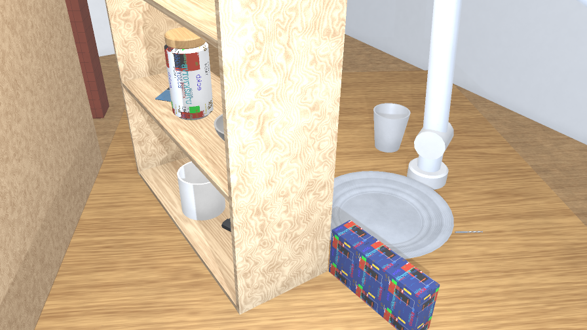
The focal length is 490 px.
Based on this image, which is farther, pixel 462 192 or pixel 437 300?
pixel 462 192

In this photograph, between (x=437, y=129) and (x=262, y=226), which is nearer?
(x=262, y=226)

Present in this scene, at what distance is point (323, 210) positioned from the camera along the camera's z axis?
0.713 metres

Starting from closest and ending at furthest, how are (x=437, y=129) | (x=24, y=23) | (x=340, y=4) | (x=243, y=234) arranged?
(x=340, y=4) < (x=243, y=234) < (x=437, y=129) < (x=24, y=23)

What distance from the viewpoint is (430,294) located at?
645 millimetres

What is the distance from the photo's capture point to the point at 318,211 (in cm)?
70.7

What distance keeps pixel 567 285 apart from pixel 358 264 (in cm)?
34.6

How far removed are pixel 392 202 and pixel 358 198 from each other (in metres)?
0.065

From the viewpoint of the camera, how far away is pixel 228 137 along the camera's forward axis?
1.817 feet

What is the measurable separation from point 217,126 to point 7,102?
525 mm

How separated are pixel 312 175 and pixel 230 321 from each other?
24.4 centimetres

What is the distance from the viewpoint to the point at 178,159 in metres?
1.050

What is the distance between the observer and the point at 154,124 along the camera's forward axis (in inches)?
38.50

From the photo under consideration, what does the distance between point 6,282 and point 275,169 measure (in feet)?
2.118

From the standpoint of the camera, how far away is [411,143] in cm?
113.9

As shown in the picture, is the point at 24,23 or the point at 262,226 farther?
the point at 24,23

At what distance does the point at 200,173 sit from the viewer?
36.13 inches

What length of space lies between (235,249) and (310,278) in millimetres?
180

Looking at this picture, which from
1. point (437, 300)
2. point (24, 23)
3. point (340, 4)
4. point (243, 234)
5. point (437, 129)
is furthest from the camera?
point (24, 23)

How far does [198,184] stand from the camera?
32.99 inches

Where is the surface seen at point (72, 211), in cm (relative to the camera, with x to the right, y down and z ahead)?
(-58.4, 12.4, 129.3)

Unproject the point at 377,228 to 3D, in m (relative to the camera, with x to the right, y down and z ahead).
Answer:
(0.150, 0.113, 0.877)

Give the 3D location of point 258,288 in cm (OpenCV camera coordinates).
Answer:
(-5.1, 17.9, 71.1)
